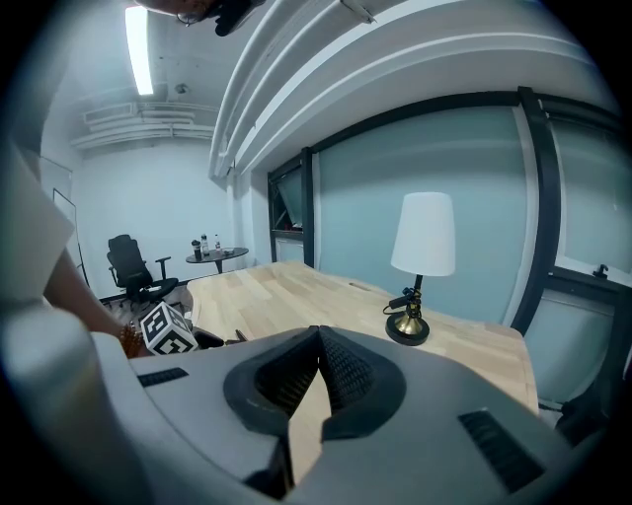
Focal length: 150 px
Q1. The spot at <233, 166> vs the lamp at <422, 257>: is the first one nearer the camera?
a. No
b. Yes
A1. a

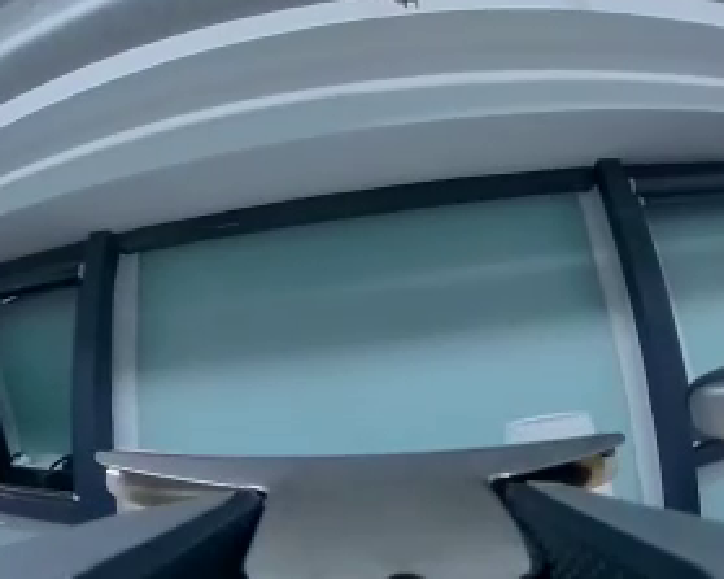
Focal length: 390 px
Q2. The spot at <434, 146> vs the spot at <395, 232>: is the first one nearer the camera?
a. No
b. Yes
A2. b

